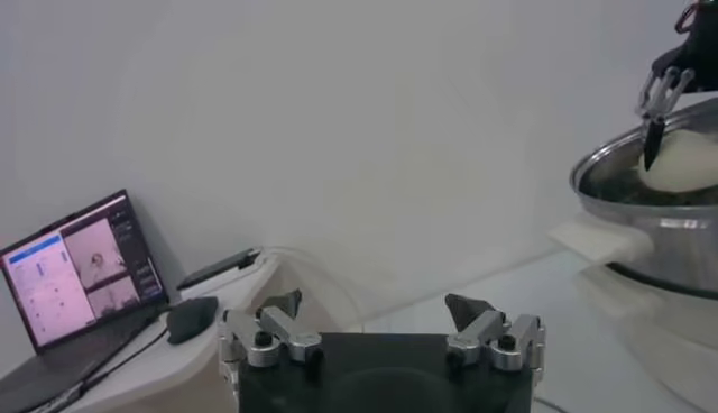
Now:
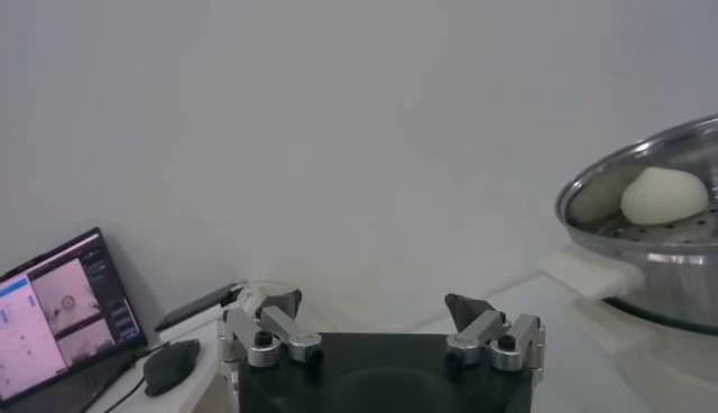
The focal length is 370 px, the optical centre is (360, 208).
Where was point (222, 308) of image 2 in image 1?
[240, 271]
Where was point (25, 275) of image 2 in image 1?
[58, 232]
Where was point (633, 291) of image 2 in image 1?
[640, 257]
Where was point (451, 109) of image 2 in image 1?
[471, 82]
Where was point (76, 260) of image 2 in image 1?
[105, 220]
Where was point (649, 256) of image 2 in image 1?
[661, 222]
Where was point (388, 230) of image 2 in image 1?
[403, 202]
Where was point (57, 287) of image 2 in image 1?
[87, 245]
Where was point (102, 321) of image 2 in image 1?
[128, 278]
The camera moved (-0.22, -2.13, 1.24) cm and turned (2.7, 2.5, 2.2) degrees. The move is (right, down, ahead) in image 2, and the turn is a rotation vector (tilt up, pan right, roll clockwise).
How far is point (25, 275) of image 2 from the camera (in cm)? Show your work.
In image 1: (58, 232)
Lens distortion: small
Corrected for the turn = (58, 232) rotated by (-2.7, -2.5, -2.2) degrees = (30, 263)
Shift in y = 263 - 275 = -12 px
Pixels from centre = 263 - 208 = 55 px
Depth = (focal length · move down - pixels from centre · move ahead) / shift = (370 · (-2.13) - 55 · 1.24) / (-12) = (-788.1 - 68.2) / (-12) = -856.3 / (-12) = 71.4 cm
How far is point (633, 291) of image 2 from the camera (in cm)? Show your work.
In image 1: (640, 257)
Lens distortion: small
Corrected for the turn = (640, 257) rotated by (-2.7, -2.5, -2.2) degrees = (619, 263)
Shift in y = 263 - 291 = -28 px
Pixels from centre = 263 - 208 = 55 px
Depth = (focal length · move down - pixels from centre · move ahead) / shift = (370 · (-2.13) - 55 · 1.24) / (-28) = (-788.1 - 68.2) / (-28) = -856.3 / (-28) = 30.6 cm
